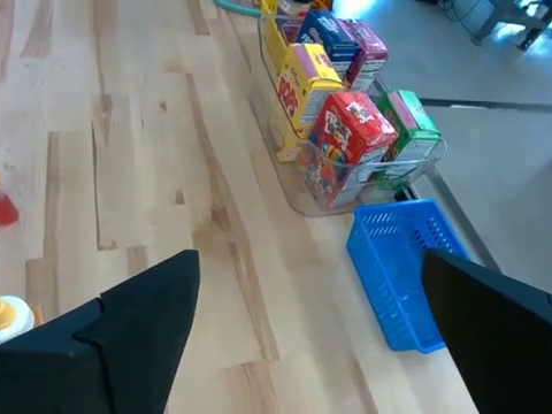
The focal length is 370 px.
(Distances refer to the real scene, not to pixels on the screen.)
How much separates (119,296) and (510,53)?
3833 mm

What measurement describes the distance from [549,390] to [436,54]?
3.119 meters

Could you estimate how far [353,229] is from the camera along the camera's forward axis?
1.326ft

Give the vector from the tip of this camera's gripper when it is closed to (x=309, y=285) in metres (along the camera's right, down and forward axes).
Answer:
(0.023, 0.064, 0.283)

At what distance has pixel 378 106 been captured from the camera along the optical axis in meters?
0.426

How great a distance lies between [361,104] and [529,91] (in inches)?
122.47

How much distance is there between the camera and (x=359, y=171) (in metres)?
0.389

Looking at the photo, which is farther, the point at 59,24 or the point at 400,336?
the point at 59,24

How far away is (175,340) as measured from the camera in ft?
0.294

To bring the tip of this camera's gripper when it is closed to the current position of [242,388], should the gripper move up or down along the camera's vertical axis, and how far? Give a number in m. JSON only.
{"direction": "down", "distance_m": 0.136}

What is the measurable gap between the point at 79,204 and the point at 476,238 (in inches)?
70.18

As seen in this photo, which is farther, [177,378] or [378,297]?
[378,297]

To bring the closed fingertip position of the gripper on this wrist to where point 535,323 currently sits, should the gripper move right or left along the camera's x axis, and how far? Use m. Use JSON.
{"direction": "right", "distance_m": 0.033}

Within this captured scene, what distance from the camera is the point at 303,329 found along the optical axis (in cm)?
36.3

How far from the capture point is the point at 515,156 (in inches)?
87.97

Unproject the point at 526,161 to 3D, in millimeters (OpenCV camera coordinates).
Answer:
(1523, -277, 2232)

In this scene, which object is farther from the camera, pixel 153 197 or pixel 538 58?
pixel 538 58

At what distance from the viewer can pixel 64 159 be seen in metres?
0.400

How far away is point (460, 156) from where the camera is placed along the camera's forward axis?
2079 millimetres

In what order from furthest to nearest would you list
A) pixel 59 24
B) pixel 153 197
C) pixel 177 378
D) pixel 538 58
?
pixel 538 58 > pixel 59 24 > pixel 153 197 > pixel 177 378

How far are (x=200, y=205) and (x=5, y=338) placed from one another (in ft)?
0.734

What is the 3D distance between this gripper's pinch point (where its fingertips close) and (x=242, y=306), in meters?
0.267

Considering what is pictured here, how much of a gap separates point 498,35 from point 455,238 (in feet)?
12.084

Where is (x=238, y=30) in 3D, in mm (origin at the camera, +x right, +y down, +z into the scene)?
(-63, -298, 632)

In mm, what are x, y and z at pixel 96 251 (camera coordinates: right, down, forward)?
(-168, 41, 353)

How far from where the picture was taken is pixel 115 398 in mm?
65

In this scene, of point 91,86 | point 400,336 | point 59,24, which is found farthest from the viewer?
point 59,24
